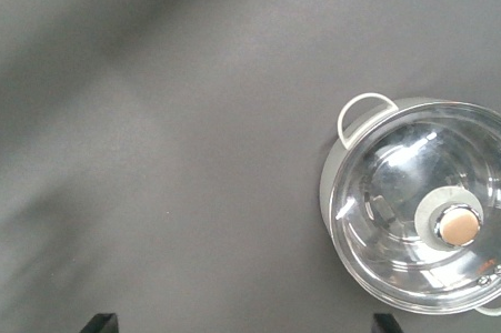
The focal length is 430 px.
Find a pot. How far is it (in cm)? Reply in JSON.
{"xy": [436, 191], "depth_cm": 43.3}
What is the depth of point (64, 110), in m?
0.605
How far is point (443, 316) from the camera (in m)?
0.629
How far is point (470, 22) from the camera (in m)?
0.560
